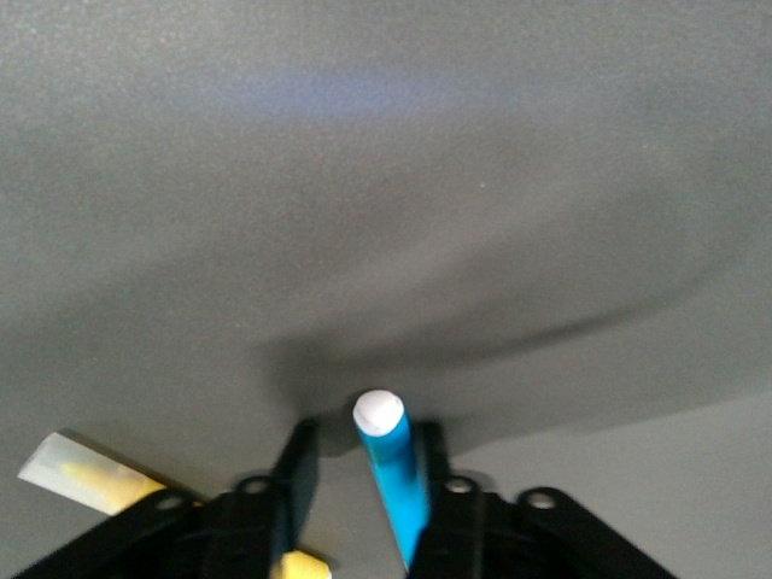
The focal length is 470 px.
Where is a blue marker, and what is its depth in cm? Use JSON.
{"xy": [379, 410], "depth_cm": 13.6}
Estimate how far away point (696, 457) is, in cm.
15.8
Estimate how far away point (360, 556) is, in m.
0.20
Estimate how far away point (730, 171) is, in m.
0.10
